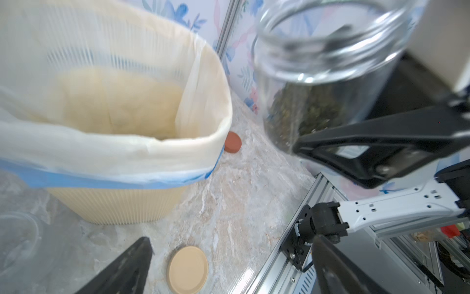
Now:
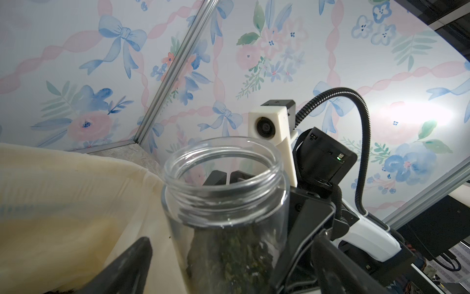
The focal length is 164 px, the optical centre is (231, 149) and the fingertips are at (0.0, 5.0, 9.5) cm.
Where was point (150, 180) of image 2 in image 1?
[199, 43]
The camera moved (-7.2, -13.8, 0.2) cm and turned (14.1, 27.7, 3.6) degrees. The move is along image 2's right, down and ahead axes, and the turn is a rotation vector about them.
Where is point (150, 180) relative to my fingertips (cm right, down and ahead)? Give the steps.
Same point in image 1: (199, 43)
Lens distortion: small, but non-square pixels can throw off triangulation
Depth ≈ 25.6 cm
Right of the camera ≈ -12.6 cm
Down from the camera ≈ 4.4 cm
From the fingertips = (right, down, depth) − fingertips = (-12.6, 4.4, 25.6) − (0.0, 5.0, 9.5) = (-12.6, -0.6, 16.1) cm
Is that point where the fingertips would close? no
